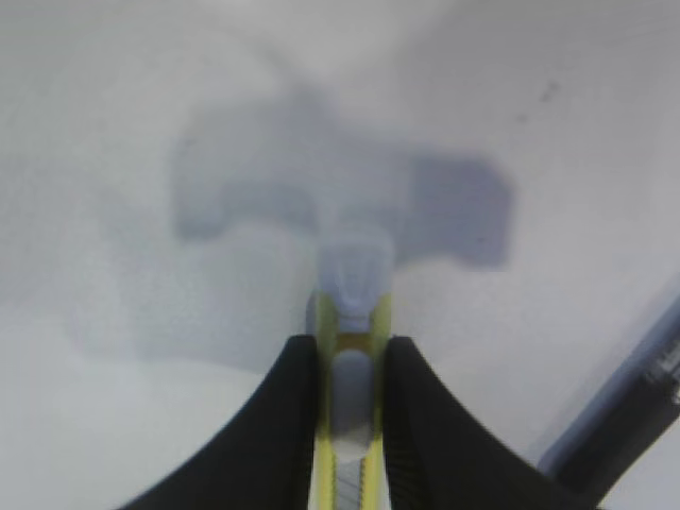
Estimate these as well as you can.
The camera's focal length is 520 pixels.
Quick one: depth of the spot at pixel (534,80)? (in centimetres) 10.8
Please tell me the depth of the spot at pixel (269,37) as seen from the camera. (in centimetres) 10.3
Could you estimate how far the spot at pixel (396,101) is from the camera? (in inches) 4.3
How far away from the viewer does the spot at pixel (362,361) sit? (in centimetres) 10.7
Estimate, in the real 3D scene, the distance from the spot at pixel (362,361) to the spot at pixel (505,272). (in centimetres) 4.2
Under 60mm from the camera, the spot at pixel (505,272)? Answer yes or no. no
